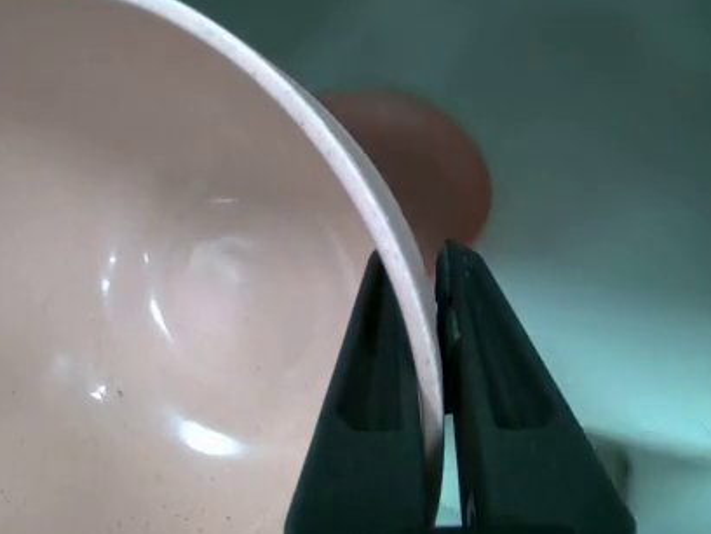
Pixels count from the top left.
Need to know the nearer one: the pink bowl at 93,308 or pixel 562,463.
Answer:
Pixel 562,463
Pixel 589,283 or pixel 338,215: which one is farther away from the camera?
Answer:
Pixel 589,283
Find the distance between pixel 128,100 and the camera. Answer in centimeters. A rough figure will do.
Answer:
Roughly 13 centimetres
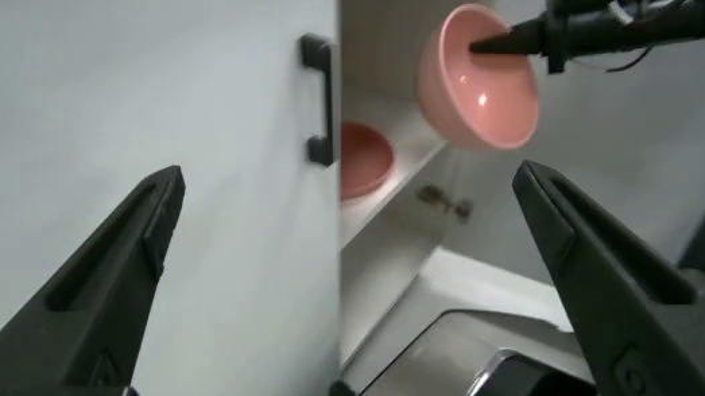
Need to know the nearer one: pixel 258,68 or the black door handle at 329,103.
Answer:
Pixel 258,68
Pixel 126,112 or pixel 188,128: which one is farther away from the camera?
Answer:
Pixel 188,128
Find the distance between pixel 204,270 and the camera. Answer in centimeters. A rough figure will do.
Answer:
Roughly 27 centimetres
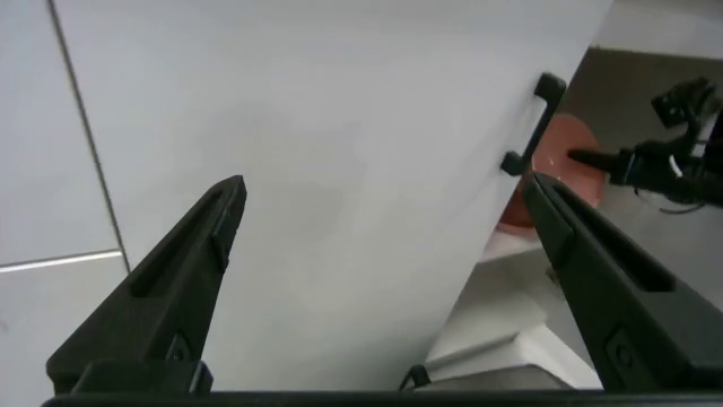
Need to know the nearer one: pixel 358,251 or the shut cabinet door at 338,170.
Answer:
The shut cabinet door at 338,170
Pixel 105,156 or pixel 299,261: which one is farther away from the camera?
Answer:
Pixel 299,261
Find the distance between pixel 392,18 and the camera. Answer in centimeters. A rough figure will do.
Answer:
Roughly 22 centimetres
